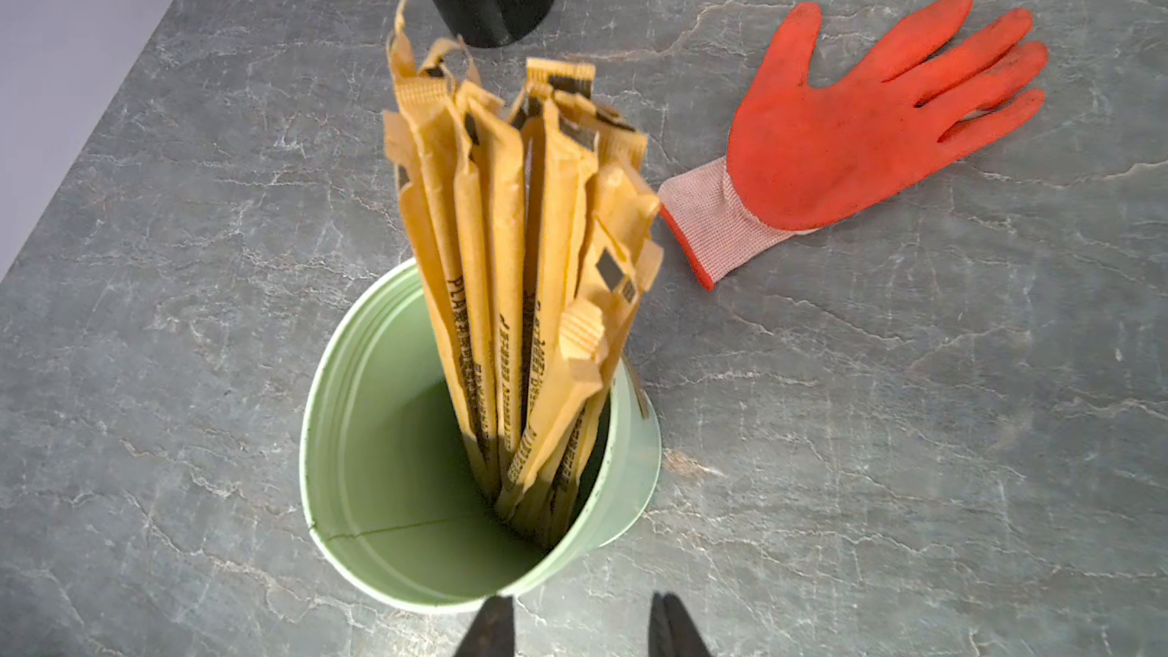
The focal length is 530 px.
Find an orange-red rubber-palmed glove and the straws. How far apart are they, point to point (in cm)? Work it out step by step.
Orange-red rubber-palmed glove: pixel (855, 131), depth ≈ 30.8 cm
Straws: pixel (518, 262), depth ≈ 13.2 cm
Difference in the image plane ≈ 19.8 cm
Depth difference = 30.8 − 13.2 = 17.6 cm
Total distance = √(difference in the image plane² + depth difference²) = √(19.8² + 17.6²) = 26.5 cm
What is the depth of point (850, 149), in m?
0.305
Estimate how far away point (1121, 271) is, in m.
0.269
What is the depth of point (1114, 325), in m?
0.264
